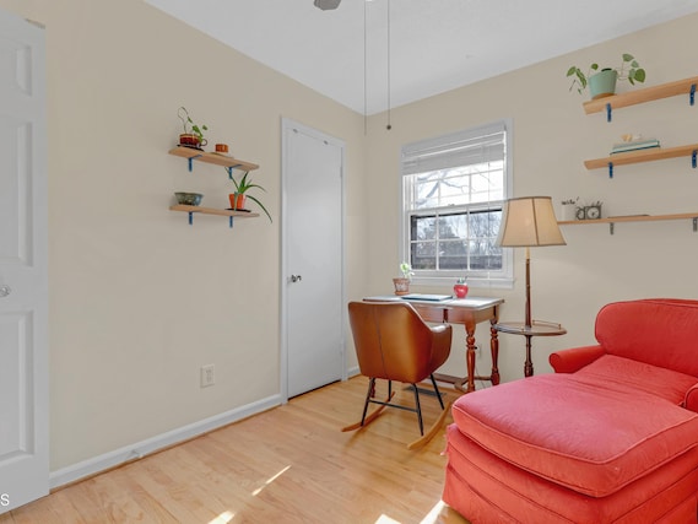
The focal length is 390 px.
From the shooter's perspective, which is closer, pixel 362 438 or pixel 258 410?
pixel 362 438

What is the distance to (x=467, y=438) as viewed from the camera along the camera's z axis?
1574mm

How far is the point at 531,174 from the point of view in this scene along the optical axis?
9.26 feet

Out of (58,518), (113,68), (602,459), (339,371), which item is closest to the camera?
(602,459)

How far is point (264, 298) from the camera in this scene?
2.88 metres

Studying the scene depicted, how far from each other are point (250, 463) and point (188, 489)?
327mm

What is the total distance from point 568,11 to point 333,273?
2449mm

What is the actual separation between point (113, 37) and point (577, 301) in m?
3.21

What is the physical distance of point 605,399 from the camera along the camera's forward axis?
1.51m

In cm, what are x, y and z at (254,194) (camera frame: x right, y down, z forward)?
(-67, -48, 280)

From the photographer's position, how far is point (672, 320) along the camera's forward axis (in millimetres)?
1881

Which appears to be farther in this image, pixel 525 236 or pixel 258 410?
pixel 258 410

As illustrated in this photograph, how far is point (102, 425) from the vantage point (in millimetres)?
2049

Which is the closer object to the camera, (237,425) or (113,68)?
(113,68)

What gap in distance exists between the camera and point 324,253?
11.0 feet

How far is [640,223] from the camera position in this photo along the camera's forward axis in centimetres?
239

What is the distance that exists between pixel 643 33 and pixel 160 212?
3.16m

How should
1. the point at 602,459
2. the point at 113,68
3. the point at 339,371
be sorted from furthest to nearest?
the point at 339,371, the point at 113,68, the point at 602,459

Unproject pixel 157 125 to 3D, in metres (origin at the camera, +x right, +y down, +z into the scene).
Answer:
(-1.10, -0.78, 2.28)

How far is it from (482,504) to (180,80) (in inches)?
106

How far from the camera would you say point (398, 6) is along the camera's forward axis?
7.38 feet

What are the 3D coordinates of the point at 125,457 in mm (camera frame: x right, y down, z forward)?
(-1189, 1040, 2114)

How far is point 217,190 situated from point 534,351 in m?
2.50
